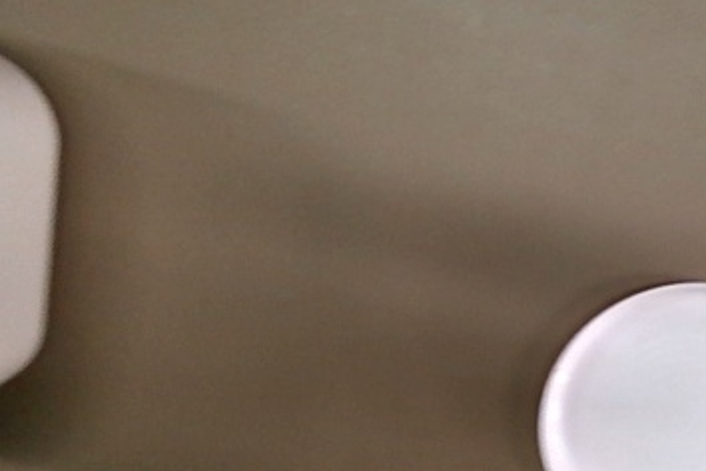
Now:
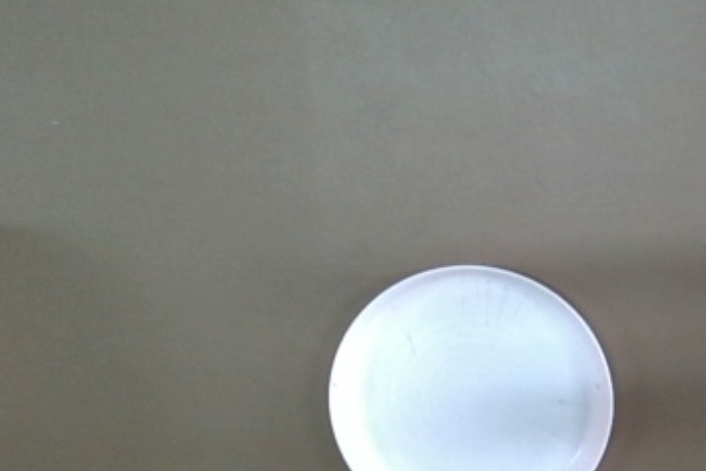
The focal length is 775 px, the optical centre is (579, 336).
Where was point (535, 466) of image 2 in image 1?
out of view
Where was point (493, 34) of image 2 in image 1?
out of view
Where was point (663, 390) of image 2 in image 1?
out of view
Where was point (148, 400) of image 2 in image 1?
[344, 329]
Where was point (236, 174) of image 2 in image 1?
[522, 124]
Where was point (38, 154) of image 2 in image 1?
[318, 41]
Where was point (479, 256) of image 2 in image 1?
out of view
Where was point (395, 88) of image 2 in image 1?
out of view
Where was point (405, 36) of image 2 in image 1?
out of view
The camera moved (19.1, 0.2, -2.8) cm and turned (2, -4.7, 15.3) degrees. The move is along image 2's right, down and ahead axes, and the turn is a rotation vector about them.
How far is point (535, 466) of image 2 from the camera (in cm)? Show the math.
Match in image 1: out of view, so can't triangulate
Estimated depth ≈ 52.9 cm
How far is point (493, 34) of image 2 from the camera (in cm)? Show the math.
Match in image 1: out of view, so can't triangulate
Estimated depth ≈ 47.0 cm
